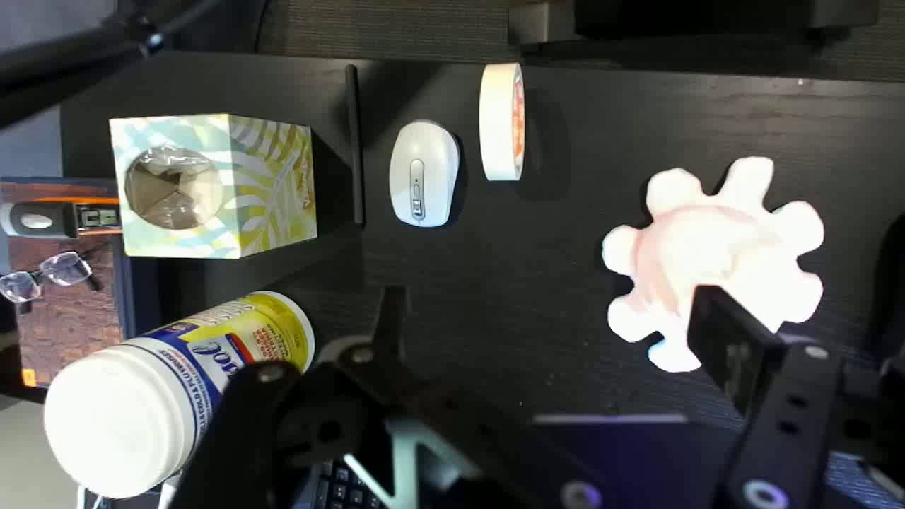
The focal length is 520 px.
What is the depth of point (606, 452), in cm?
8.9
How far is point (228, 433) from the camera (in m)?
0.090
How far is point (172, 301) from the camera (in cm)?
59.4
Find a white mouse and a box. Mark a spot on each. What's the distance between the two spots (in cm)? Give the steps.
White mouse: at (425, 149), depth ≈ 46.0 cm
Box: at (215, 170), depth ≈ 40.4 cm
Gap in the image plane ≈ 16.3 cm
Depth gap = 46.0 − 40.4 = 5.6 cm
Straight-line distance = √(gap in the image plane² + depth gap²) = √(16.3² + 5.6²) = 17.2 cm
